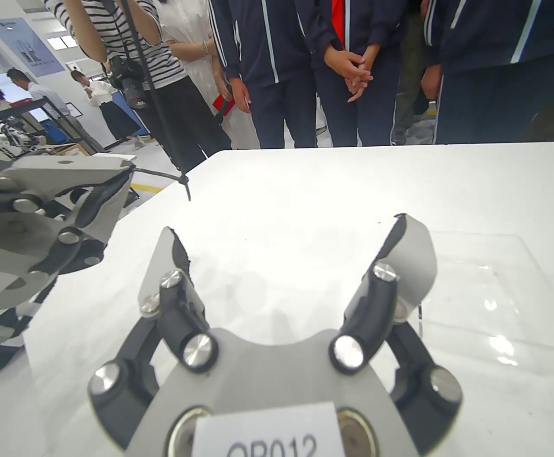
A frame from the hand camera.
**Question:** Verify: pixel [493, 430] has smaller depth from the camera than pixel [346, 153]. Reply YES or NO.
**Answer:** YES

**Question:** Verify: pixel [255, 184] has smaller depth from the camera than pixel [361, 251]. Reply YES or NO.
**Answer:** NO

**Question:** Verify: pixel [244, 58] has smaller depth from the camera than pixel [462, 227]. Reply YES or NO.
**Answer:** NO

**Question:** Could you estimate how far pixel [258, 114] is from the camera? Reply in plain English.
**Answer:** The camera depth at pixel [258, 114] is 86.0 cm.

